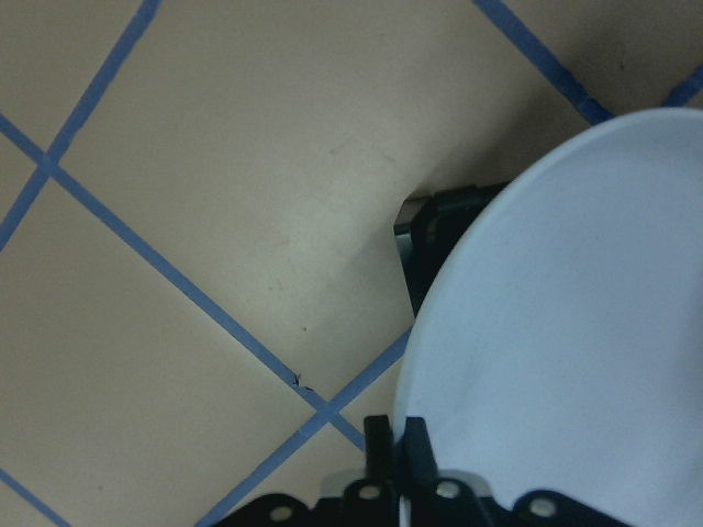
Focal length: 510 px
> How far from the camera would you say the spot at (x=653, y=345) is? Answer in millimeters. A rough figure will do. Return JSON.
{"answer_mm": 204}
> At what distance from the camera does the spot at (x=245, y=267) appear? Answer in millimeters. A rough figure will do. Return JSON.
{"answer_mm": 311}
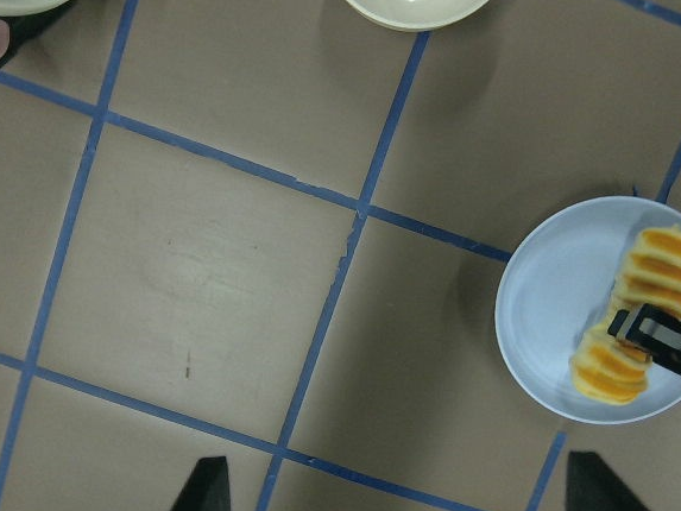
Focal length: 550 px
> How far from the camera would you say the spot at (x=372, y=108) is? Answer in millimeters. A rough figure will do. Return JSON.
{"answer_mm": 473}
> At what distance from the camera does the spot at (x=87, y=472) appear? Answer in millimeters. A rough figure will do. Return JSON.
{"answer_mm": 516}
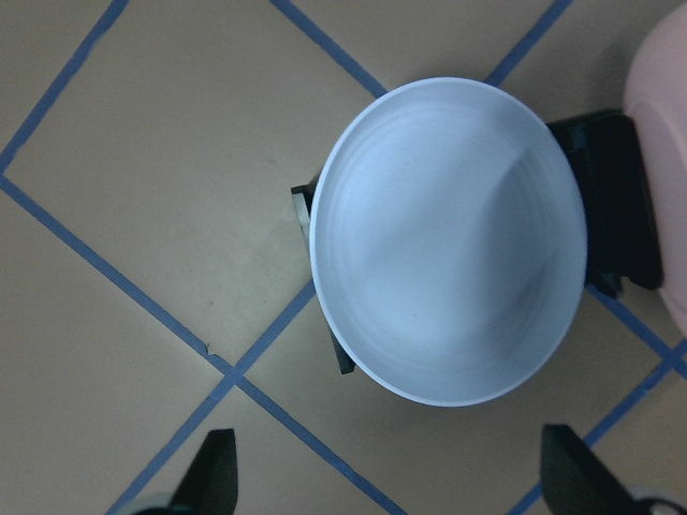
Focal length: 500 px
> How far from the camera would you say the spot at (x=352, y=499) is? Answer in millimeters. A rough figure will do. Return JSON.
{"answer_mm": 406}
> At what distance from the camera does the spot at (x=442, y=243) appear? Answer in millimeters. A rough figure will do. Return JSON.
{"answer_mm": 336}
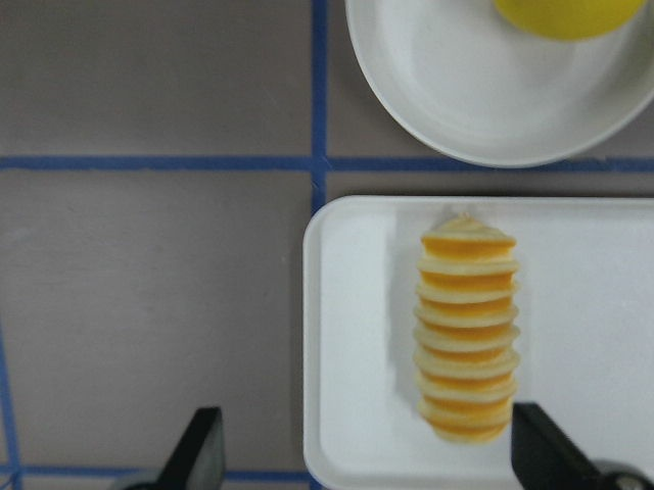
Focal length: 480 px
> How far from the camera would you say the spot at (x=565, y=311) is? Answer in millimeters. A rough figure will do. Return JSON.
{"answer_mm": 329}
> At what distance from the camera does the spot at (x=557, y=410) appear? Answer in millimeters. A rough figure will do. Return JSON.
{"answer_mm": 344}
